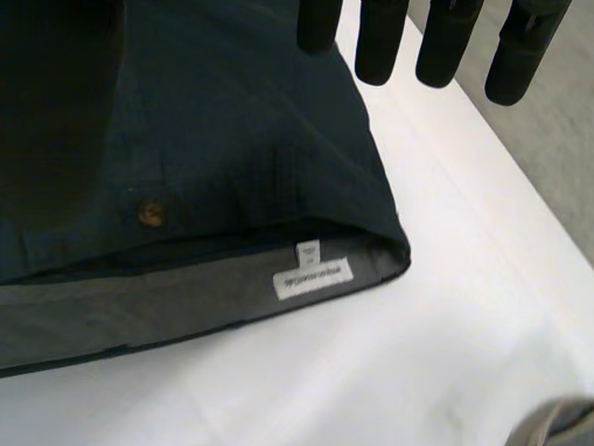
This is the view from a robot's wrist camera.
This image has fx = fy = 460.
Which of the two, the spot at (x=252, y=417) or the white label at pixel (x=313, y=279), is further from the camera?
the white label at pixel (x=313, y=279)
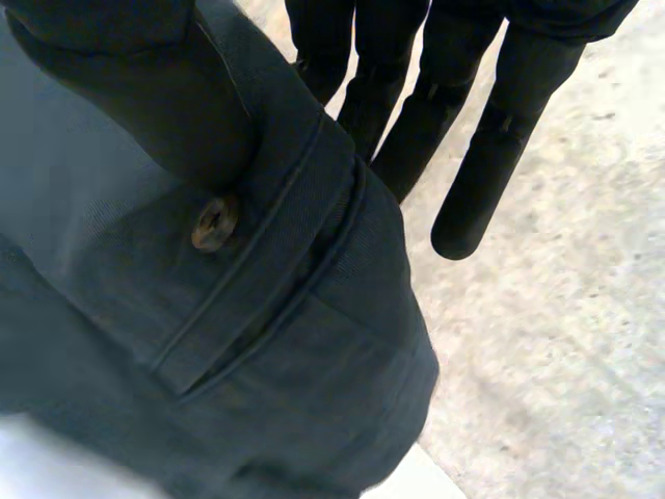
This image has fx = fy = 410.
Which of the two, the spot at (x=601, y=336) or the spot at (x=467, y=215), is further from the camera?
the spot at (x=601, y=336)
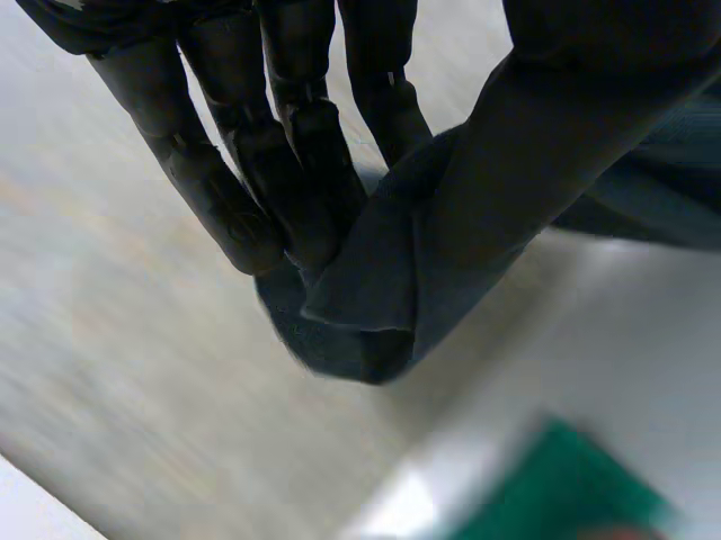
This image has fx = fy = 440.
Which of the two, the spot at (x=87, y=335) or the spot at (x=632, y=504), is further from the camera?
the spot at (x=87, y=335)
